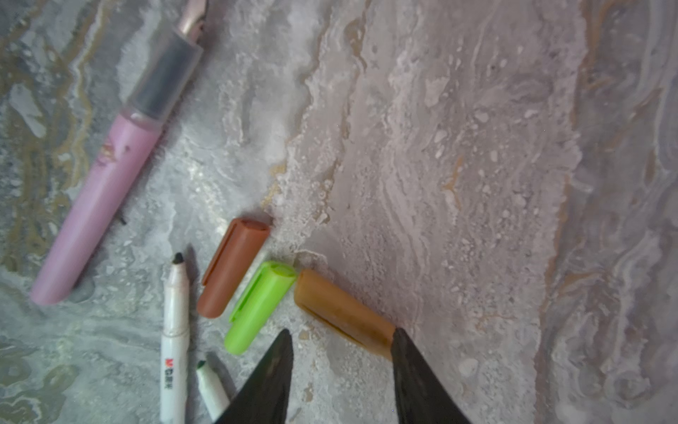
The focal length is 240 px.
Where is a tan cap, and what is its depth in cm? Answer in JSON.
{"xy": [321, 298], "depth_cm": 9.5}
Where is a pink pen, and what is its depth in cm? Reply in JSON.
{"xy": [137, 125], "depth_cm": 7.6}
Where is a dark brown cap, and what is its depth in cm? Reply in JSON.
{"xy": [245, 234], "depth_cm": 8.7}
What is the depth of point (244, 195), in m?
0.094
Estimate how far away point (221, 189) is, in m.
0.093
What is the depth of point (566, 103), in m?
0.092
